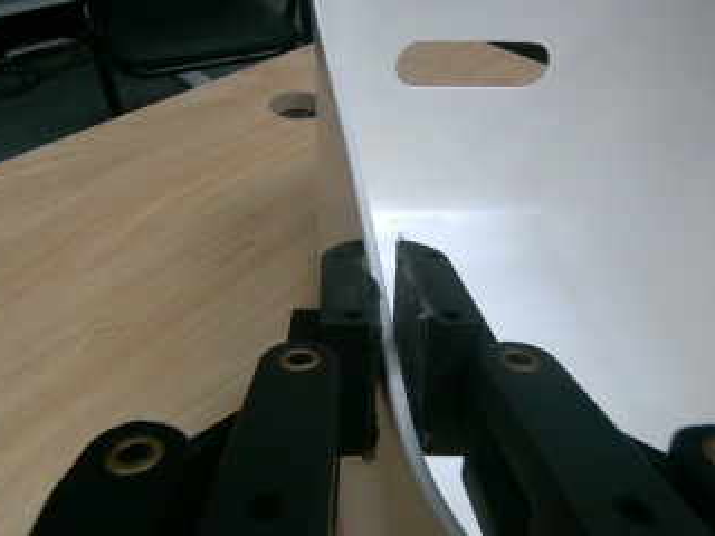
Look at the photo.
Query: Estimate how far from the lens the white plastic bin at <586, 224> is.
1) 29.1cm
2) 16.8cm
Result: 1
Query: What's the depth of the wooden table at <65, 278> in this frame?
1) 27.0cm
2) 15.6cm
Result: 1
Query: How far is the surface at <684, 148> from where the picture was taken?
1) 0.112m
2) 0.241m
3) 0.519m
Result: 2
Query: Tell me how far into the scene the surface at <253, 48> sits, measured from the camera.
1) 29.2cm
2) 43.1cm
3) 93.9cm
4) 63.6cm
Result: 3
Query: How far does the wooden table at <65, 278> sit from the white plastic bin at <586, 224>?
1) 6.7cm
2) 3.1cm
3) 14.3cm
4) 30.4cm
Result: 4
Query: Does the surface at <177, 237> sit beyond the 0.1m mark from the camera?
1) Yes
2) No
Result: 1
